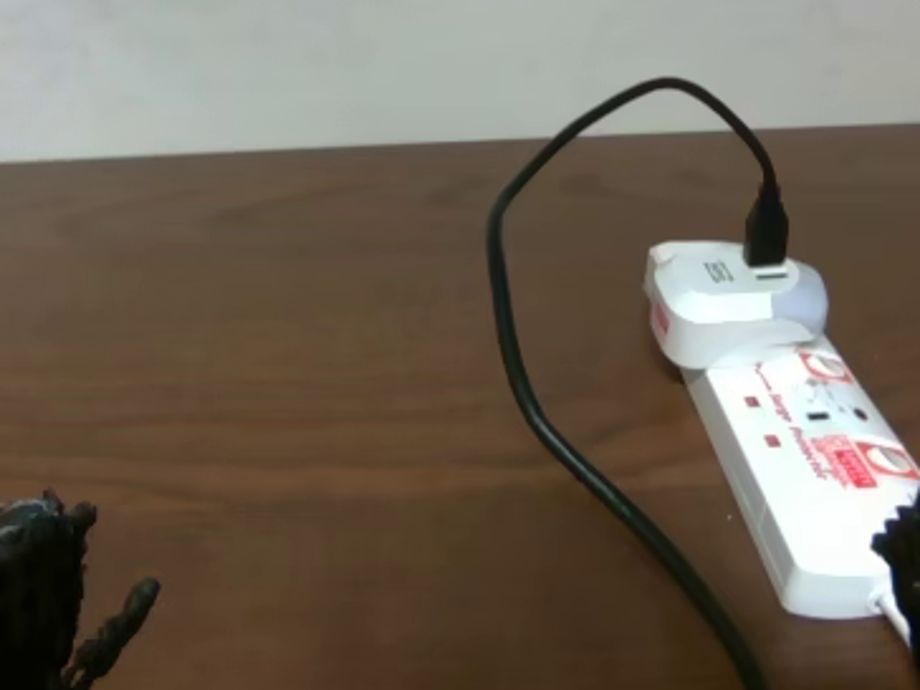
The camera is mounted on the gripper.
How far should I advance the hand so its fingertips are level with the charger at 504,286? Give it in inches.
12.9 inches in the pointing direction.
Give the horizontal offset in the image from the fingertips to the charger at 504,286. Give it in inches.
That's 0.6 inches to the right.
